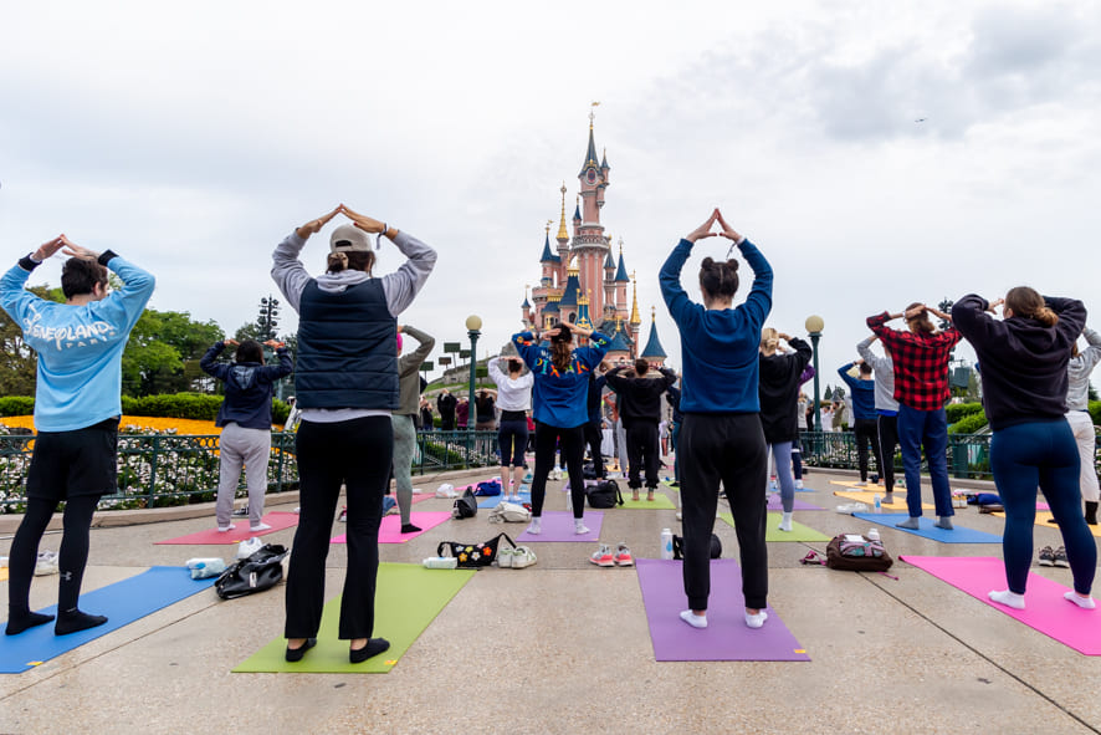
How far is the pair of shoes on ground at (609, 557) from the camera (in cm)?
484.8
